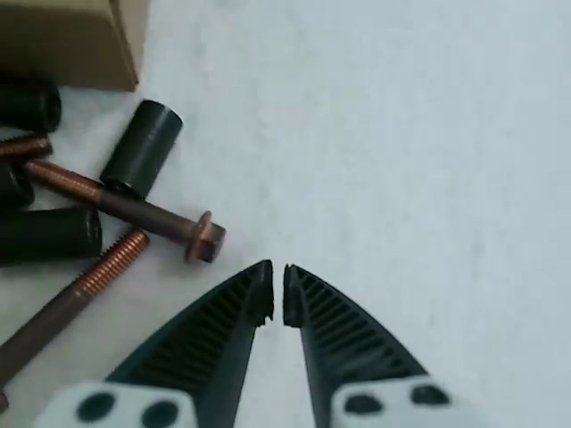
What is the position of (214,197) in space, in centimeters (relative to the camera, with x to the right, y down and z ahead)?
(-3.2, -0.7, 16.0)

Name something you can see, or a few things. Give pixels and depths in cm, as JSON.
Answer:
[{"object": "sleeve", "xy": [141, 147], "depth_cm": 14.0}, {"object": "threaded bolt", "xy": [71, 299], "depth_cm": 12.8}, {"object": "flanged bolt", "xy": [124, 206], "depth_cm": 13.9}, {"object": "box", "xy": [71, 40], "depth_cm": 12.8}]

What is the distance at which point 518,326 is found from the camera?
17.9cm

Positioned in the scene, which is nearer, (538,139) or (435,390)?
(435,390)

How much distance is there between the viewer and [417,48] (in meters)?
0.208

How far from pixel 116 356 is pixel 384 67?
0.172 metres

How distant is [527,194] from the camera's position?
20.1 cm

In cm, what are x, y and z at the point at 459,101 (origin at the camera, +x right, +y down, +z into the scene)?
(8.4, -5.8, 20.6)

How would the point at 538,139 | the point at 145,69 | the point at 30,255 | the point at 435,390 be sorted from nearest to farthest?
the point at 435,390, the point at 30,255, the point at 145,69, the point at 538,139

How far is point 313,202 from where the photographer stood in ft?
0.558

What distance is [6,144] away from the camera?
132 mm

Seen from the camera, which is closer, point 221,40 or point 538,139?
point 221,40

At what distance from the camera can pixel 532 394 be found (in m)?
0.172

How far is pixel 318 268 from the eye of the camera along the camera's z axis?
163 millimetres

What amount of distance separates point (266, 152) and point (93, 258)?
0.255ft

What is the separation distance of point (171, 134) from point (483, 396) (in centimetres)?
16.3

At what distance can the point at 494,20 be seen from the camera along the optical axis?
0.229m

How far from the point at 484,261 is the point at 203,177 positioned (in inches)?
5.13
